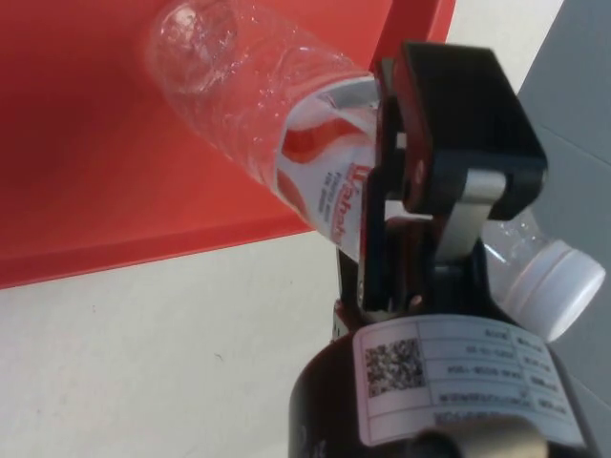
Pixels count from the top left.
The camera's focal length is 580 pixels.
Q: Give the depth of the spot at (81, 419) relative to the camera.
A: About 44.6 cm
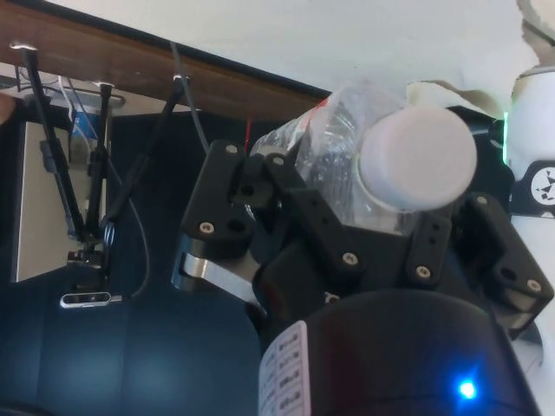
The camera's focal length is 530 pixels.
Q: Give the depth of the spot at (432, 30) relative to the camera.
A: About 48.6 cm
